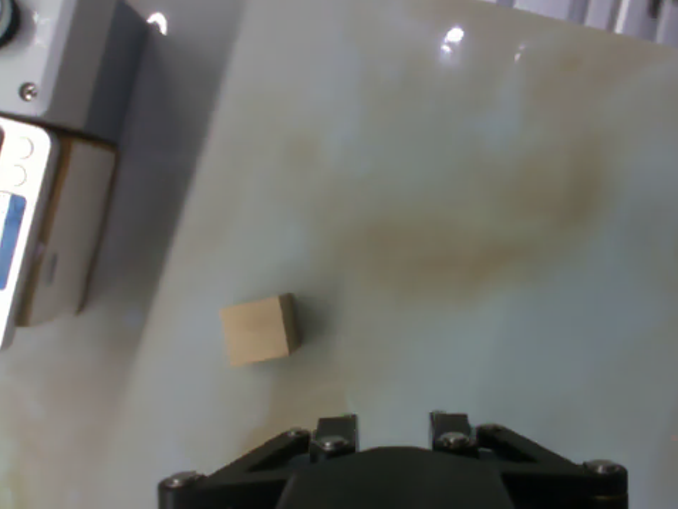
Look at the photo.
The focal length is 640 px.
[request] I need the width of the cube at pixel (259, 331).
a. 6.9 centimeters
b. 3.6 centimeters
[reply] b
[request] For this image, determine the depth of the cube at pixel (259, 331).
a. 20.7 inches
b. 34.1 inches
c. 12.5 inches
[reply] c
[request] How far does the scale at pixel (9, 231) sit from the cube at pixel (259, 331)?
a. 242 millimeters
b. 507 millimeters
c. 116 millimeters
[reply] c
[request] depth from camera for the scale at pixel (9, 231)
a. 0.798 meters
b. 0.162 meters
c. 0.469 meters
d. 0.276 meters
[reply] d
